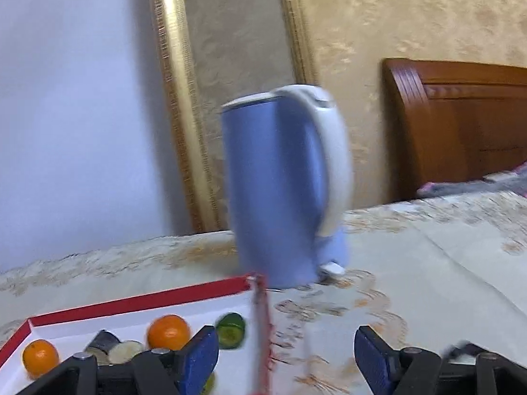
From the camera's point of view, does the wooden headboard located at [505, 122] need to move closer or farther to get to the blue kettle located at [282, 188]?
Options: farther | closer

closer

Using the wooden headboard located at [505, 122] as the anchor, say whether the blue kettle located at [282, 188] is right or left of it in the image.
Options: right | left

left

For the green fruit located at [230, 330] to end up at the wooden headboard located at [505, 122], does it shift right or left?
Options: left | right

right

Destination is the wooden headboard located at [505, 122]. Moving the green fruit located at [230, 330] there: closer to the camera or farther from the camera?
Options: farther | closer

farther

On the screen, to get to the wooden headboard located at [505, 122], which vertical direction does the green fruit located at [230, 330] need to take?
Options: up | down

up

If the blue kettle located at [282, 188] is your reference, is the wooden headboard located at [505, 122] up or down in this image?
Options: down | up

up

